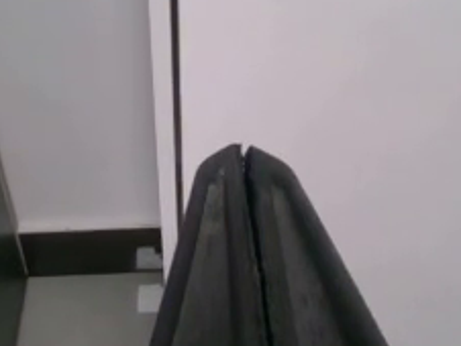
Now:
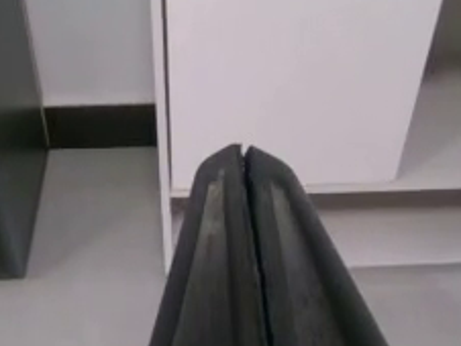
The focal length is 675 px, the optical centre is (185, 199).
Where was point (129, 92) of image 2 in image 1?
[129, 215]
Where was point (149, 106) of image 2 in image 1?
[156, 228]
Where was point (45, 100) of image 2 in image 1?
[21, 225]
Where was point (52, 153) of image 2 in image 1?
[31, 283]
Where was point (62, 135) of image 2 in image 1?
[44, 261]
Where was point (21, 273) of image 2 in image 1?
out of view
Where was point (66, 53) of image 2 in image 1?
[46, 173]
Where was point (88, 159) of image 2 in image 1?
[76, 297]
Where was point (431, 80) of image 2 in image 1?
out of view
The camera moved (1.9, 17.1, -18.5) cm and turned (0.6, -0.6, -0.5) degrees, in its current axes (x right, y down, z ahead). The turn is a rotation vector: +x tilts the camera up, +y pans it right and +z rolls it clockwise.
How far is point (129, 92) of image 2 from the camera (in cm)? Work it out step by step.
Match in image 1: (129, 215)
Lens distortion: small
With the camera's turn undone = (129, 215) rotated by (-0.6, 0.6, 0.5) degrees = (136, 222)
Parallax in y = 222 - 92 = 130 px
Pixels from centre = 222 - 199 = 23 px
Depth = (focal length * move down - pixels from centre * move ahead) / parallax = (675 * 17.1 - 23 * (-18.5)) / 130 = (11542.5 - (-425.5)) / 130 = 11968 / 130 = 92.1 cm
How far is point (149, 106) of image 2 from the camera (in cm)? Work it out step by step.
Match in image 1: (156, 228)
Lens distortion: small
With the camera's turn undone = (156, 228) rotated by (-0.6, 0.6, 0.5) degrees = (163, 235)
Parallax in y = 235 - 106 = 129 px
Pixels from centre = 235 - 199 = 36 px
Depth = (focal length * move down - pixels from centre * move ahead) / parallax = (675 * 17.1 - 36 * (-18.5)) / 129 = (11542.5 - (-666)) / 129 = 12208.5 / 129 = 94.6 cm
